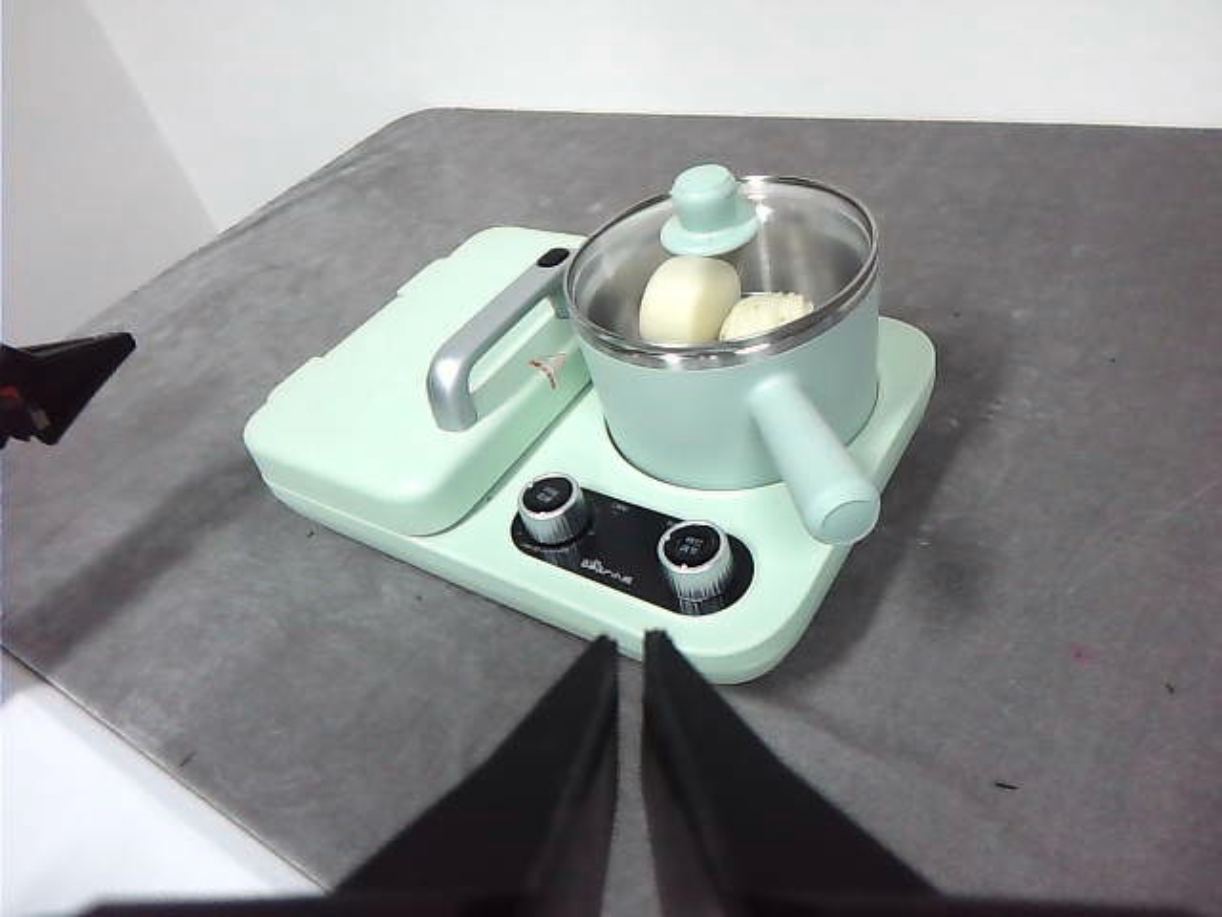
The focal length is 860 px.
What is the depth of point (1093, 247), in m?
0.609
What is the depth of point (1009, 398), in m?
0.518
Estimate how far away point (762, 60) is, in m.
0.860
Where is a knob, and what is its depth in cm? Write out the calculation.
Location: (554, 511)
Edges: (537, 477), (568, 539)
Apparent size = √((568 - 537)² + (539 - 477)²) = 69 px
True size ≈ 3.7 cm
Distance from the camera = focal length · true size / apparent size = 860 · 3.7 / 69 = 46.1 cm
